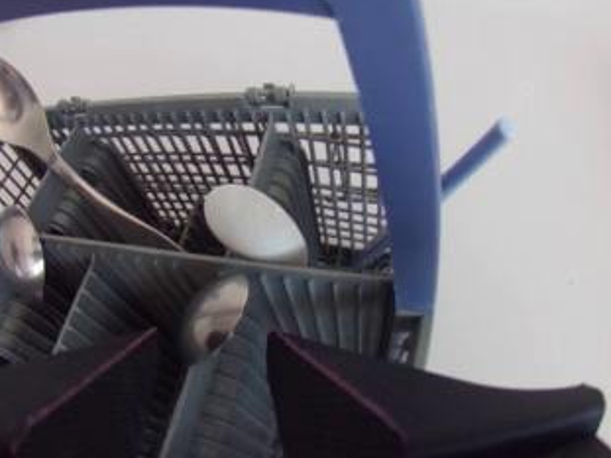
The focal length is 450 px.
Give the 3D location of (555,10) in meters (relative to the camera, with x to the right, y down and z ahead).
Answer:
(0.275, -0.221, 0.378)

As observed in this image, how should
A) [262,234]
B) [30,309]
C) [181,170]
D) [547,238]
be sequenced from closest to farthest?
[262,234]
[30,309]
[181,170]
[547,238]

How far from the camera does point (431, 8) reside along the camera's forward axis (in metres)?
0.397

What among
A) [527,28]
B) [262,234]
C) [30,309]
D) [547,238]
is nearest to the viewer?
[262,234]

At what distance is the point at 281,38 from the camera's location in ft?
1.302

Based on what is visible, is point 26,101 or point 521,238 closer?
point 26,101

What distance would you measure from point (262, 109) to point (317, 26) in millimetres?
274

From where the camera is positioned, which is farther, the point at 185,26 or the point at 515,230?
the point at 185,26

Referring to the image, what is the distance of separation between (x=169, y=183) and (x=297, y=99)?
74mm

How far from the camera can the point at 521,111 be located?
1.003 ft

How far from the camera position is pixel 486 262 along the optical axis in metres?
0.245

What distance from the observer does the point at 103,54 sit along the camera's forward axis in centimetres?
44.4

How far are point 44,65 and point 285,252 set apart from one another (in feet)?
1.667

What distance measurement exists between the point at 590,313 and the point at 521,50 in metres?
0.243

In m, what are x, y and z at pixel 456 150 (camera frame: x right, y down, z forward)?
(0.105, -0.053, 0.293)

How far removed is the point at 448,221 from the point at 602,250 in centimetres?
10.6

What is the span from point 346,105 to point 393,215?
0.296ft

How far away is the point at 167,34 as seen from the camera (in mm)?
442

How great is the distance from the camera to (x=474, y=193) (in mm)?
272

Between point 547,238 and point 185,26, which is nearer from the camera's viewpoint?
point 547,238

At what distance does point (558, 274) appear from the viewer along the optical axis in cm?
23.3

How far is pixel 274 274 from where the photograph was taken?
0.416ft

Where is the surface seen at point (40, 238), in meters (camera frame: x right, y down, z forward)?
(-0.099, 0.004, 0.148)
